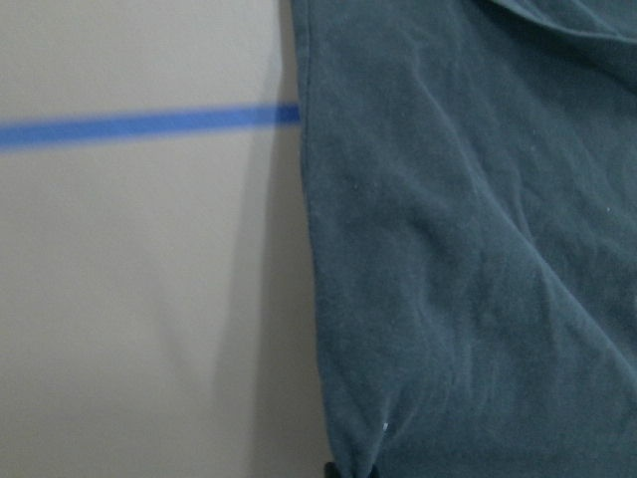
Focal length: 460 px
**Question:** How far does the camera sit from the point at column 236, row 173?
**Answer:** roughly 20.7 centimetres

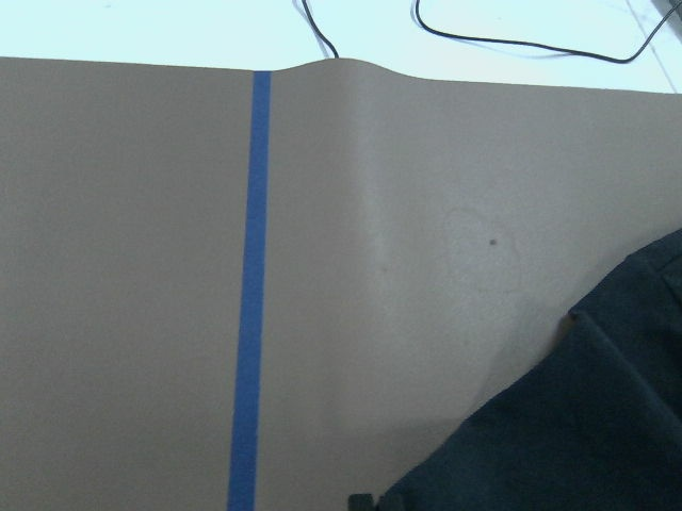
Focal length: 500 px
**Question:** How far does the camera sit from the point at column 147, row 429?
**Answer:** roughly 19.4 centimetres

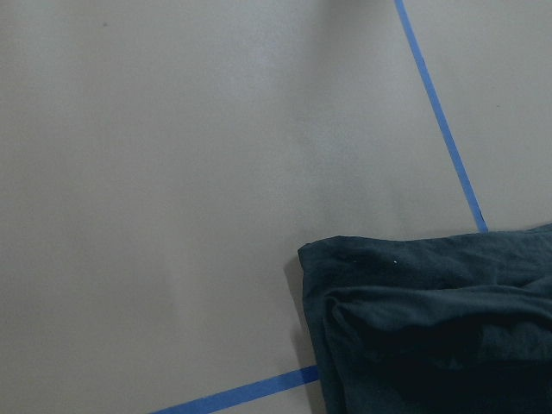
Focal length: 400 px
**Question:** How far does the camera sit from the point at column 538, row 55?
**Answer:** roughly 43.6 centimetres

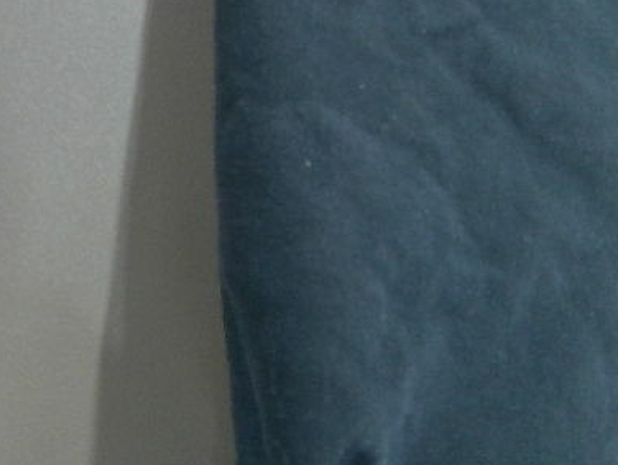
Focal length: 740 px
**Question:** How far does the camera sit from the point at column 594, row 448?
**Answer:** roughly 20.6 centimetres

